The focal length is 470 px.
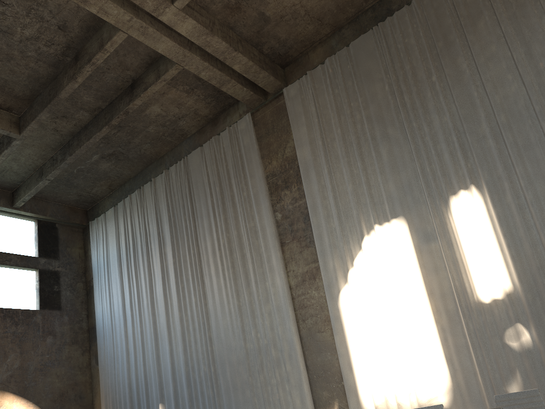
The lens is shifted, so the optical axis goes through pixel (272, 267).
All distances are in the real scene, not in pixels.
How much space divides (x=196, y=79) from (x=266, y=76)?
1803mm

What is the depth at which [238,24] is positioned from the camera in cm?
1019

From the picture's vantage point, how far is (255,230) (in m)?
11.5

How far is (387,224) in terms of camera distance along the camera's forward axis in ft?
30.4

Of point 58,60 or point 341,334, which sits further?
point 58,60

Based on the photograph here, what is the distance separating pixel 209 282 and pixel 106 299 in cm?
478

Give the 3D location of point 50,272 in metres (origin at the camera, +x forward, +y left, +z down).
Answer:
(15.43, 7.31, 0.15)

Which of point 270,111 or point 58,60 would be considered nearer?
point 58,60

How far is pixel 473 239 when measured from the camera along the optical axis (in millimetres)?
8171

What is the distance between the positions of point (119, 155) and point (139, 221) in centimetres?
206

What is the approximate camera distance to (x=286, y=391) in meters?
10.3

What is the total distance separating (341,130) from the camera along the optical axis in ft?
33.6

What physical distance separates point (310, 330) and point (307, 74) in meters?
6.03

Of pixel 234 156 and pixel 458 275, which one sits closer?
pixel 458 275

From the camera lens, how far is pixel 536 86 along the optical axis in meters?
7.90

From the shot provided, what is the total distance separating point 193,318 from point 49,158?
6372 millimetres

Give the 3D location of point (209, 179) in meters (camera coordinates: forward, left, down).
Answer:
(12.76, 1.72, -2.40)

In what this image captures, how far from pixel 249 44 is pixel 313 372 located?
7.55 m

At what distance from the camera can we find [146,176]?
14.9 m

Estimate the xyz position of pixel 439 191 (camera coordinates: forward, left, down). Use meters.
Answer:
(8.68, -3.10, -1.42)

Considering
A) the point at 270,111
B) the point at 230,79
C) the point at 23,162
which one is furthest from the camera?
the point at 23,162

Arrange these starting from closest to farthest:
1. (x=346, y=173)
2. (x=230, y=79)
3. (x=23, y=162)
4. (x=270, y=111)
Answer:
(x=346, y=173)
(x=230, y=79)
(x=270, y=111)
(x=23, y=162)

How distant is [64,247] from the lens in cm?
1611
